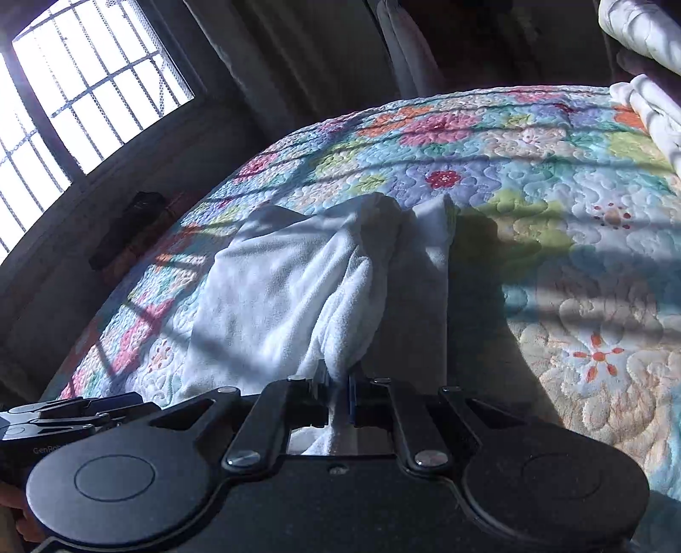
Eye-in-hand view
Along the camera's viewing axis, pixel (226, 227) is sixty-one centimetres out.
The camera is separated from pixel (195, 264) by fifty-six centimetres.
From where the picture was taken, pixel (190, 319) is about forty-two centimetres away.
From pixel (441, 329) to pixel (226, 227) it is fifty-four centimetres.
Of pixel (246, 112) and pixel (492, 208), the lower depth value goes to pixel (492, 208).
